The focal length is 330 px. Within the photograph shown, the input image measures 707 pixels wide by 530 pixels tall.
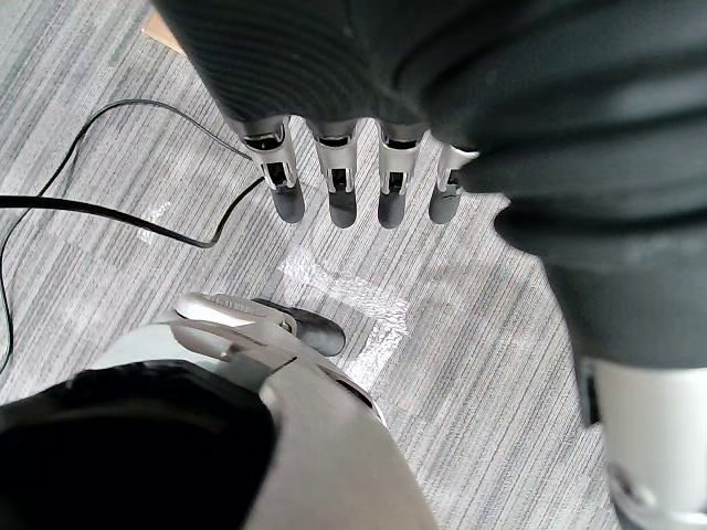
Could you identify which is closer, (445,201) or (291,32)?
(291,32)

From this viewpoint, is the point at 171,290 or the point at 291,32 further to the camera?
the point at 171,290

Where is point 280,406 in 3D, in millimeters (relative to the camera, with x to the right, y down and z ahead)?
(-35, 54, 137)

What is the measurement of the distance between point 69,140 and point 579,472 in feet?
3.576

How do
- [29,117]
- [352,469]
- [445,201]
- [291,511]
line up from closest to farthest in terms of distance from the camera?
1. [291,511]
2. [352,469]
3. [445,201]
4. [29,117]

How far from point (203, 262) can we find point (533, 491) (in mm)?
727

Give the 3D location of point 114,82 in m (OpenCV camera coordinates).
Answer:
(-0.428, -0.334, 0.565)

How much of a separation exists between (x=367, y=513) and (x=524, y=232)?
0.102m

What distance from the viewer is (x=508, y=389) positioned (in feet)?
1.983

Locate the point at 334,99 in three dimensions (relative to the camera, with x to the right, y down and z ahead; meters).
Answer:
(-0.007, -0.044, 0.082)

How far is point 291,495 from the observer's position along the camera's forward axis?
93 millimetres

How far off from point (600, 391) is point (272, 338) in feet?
0.849

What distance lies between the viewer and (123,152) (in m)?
0.566

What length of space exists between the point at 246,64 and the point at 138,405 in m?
0.120

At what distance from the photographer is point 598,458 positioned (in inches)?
24.72

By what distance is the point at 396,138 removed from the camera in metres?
0.134

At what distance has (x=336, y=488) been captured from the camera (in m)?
0.108

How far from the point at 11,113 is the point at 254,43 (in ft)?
2.595

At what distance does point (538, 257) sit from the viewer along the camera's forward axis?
61 mm

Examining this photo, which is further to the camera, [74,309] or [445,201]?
[74,309]

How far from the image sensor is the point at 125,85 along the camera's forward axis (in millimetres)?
566

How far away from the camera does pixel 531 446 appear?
0.612 metres

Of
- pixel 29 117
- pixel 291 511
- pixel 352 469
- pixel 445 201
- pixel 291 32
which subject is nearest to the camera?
pixel 291 32
